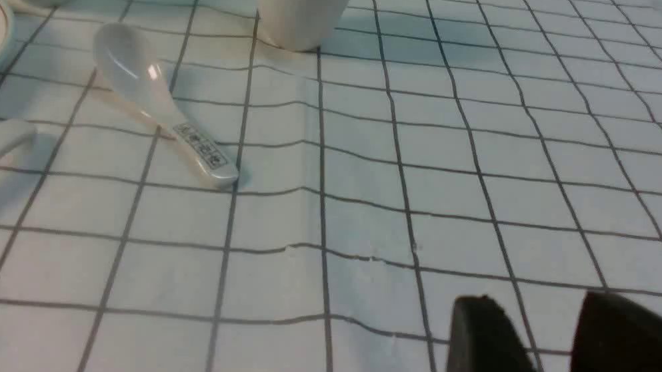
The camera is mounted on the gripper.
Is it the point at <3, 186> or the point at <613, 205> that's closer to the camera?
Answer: Should be the point at <3, 186>.
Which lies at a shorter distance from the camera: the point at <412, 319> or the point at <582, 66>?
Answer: The nearer one is the point at <412, 319>.
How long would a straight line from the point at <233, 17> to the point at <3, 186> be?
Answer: ~22.4cm
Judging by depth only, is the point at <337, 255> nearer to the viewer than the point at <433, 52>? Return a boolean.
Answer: True
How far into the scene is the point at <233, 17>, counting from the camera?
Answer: 45.6cm or so.
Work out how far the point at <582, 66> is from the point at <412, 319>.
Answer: I'd say 30.5cm.
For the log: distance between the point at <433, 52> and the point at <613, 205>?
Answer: The distance is about 17.8cm.
